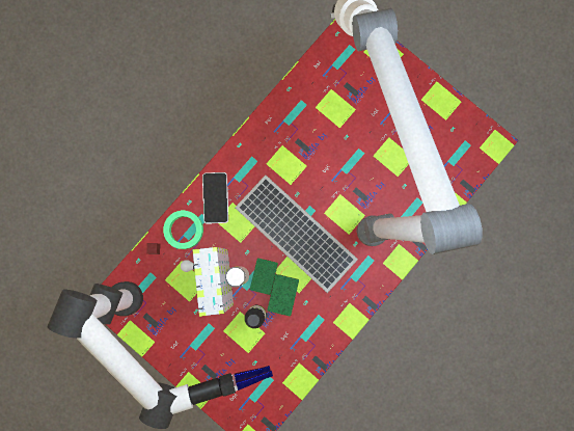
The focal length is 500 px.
Tell me how far it is between the spot at pixel <406, 53> and the sponge seen at <264, 276>.

About 2.5 feet.

Tell me how far it is between the spot at pixel <183, 179> and the spot at pixel <437, 171>.

About 5.6 feet.

Tell me how far it is between the phone seen at <215, 197> and the spot at pixel <353, 414>.

About 4.4 feet.

Tell me how far it is between the spot at pixel <75, 352> and the spot at pixel <274, 286>.

About 4.4 feet.

What distance separates the spot at pixel <353, 414> from the camera?

About 7.4 feet.

